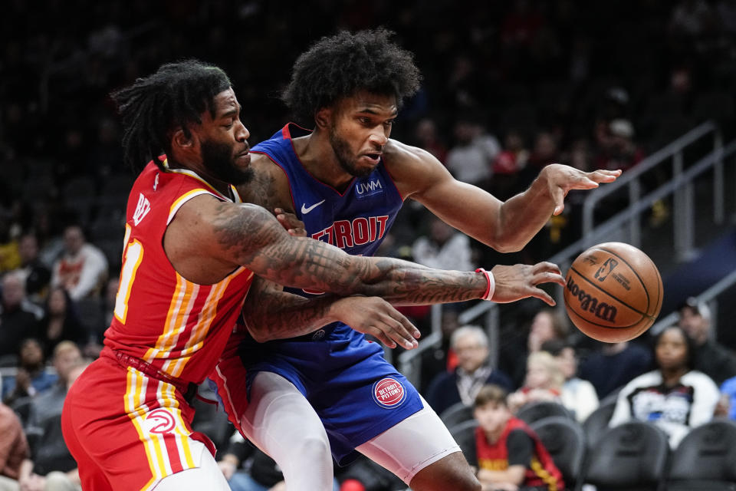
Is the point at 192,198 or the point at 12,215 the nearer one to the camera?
the point at 192,198

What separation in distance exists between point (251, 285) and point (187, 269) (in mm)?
544

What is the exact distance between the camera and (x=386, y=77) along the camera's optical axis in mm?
4117

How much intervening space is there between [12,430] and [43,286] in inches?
191

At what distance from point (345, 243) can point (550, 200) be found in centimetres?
90

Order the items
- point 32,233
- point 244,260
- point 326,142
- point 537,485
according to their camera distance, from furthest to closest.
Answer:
point 32,233, point 537,485, point 326,142, point 244,260

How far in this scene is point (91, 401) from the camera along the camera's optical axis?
3.75m

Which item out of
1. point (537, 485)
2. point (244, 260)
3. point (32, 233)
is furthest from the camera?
point (32, 233)

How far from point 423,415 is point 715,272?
666cm

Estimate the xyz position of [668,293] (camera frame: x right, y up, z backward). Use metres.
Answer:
(3.00, -0.48, -10.14)

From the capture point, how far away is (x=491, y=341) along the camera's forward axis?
31.7 feet

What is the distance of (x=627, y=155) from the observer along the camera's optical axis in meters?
10.3

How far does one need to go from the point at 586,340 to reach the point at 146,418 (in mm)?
7031

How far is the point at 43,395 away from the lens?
898cm

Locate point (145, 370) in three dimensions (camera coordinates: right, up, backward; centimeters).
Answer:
(-83, -47, -377)

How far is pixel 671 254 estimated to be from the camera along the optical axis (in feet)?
34.3

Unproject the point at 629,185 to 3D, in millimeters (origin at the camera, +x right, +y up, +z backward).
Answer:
(2616, 601, -10133)

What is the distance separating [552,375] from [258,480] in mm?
2423

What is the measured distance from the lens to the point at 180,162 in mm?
3859

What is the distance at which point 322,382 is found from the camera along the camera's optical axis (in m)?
4.34

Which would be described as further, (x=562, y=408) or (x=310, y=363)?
(x=562, y=408)

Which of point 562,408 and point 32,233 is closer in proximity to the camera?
point 562,408

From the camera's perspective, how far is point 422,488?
4305mm
